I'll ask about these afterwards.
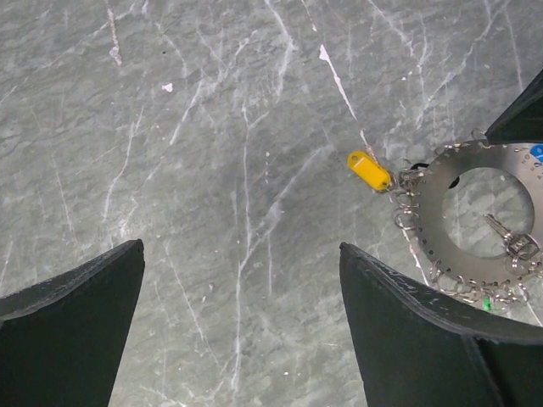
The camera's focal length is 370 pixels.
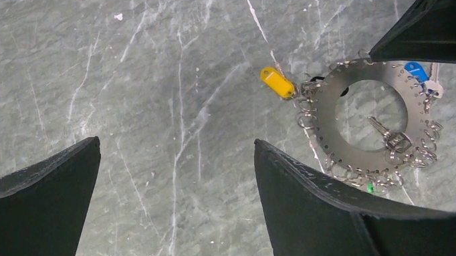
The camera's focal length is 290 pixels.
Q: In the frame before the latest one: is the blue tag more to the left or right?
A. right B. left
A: A
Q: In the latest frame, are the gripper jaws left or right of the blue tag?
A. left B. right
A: A
